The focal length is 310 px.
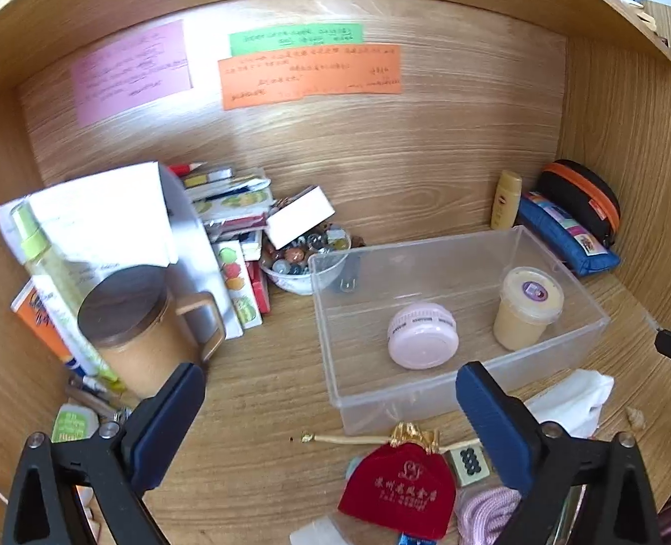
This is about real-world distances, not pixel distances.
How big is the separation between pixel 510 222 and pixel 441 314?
0.28 meters

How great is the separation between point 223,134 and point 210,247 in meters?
0.15

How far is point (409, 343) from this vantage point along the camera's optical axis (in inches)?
9.47

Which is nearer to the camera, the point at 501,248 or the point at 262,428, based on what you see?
the point at 262,428

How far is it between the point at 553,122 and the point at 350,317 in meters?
0.47

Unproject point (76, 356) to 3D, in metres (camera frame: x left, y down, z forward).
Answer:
(0.290, 0.093, 0.242)

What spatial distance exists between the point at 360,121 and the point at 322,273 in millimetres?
189

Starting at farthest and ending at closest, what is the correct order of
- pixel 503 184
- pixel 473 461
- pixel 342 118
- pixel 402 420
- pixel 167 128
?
1. pixel 503 184
2. pixel 342 118
3. pixel 167 128
4. pixel 402 420
5. pixel 473 461

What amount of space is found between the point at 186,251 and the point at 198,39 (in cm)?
22.7

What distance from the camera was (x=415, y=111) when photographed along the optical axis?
342 millimetres

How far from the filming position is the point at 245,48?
250 mm

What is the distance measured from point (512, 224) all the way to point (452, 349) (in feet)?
0.95

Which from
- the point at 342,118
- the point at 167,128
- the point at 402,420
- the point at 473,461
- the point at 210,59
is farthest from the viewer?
the point at 342,118

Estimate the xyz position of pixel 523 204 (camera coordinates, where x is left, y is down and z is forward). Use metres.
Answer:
(-0.292, -0.107, 0.404)

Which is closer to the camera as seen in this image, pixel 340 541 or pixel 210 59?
pixel 340 541

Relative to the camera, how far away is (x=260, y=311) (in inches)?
12.99

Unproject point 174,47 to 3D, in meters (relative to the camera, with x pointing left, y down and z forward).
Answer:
(0.168, -0.239, 0.224)

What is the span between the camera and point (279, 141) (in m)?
0.33

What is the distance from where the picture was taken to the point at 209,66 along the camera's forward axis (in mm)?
252

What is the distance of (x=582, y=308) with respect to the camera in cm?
22.6

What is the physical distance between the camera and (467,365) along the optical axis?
0.327 ft

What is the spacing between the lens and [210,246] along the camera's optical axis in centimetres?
24.3

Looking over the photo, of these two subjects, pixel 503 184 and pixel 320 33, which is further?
pixel 503 184
